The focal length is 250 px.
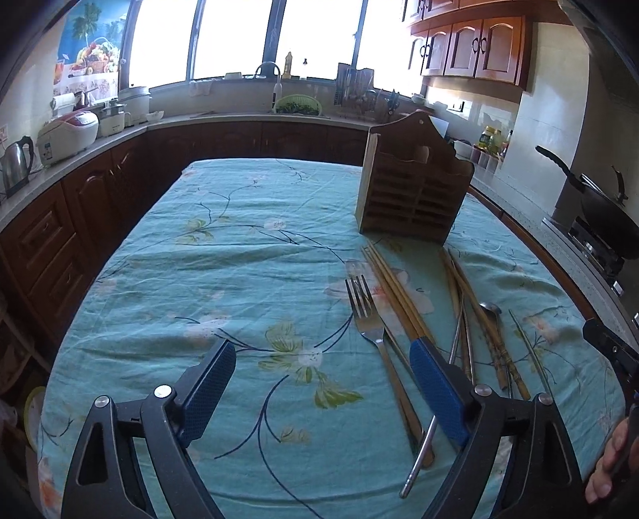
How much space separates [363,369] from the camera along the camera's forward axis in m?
0.18

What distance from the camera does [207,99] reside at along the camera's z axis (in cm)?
130.2

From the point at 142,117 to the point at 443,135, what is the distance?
6.101 ft

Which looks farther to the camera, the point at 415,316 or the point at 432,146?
the point at 432,146

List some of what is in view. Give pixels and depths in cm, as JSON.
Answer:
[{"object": "teal flowered tablecloth", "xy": [223, 256], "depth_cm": 25.3}, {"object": "steel four-tined fork", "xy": [365, 308], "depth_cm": 23.1}, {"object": "slatted brown wooden utensil holder", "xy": [415, 196], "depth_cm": 30.1}]

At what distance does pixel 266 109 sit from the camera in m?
1.43

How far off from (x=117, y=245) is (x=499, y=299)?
4.620 ft

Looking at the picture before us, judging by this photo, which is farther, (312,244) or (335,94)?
(335,94)

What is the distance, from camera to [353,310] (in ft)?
0.74

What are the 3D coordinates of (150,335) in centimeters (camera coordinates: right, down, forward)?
(-14.5, 5.2, 16.4)

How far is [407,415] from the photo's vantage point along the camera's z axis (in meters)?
0.15

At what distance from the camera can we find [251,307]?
0.21 metres

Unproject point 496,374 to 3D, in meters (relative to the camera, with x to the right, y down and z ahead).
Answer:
(0.169, 0.099, 0.182)

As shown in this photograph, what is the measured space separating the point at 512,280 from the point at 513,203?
380 mm

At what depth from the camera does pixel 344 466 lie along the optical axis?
12.1 cm

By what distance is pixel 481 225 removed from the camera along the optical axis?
1.483 ft

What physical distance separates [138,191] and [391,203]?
1370mm

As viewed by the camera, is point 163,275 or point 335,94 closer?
point 163,275
